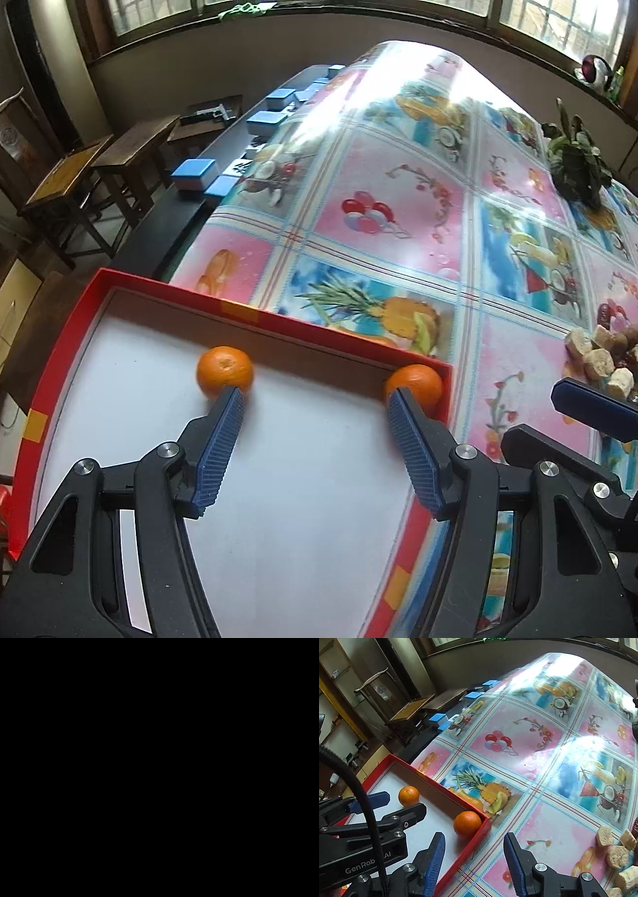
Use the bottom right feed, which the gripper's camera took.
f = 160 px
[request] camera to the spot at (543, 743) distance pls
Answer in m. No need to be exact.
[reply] Roughly 0.26 m from the viewpoint.
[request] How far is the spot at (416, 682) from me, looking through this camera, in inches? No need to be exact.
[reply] 60 in, roughly.
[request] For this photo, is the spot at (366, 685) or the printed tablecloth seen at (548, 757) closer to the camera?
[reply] The printed tablecloth seen at (548, 757) is closest.
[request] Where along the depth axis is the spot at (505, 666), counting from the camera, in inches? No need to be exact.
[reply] Close to 49 in.
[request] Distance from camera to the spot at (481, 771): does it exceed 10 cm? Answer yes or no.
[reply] Yes
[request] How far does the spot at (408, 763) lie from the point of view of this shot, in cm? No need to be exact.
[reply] 32 cm or so.
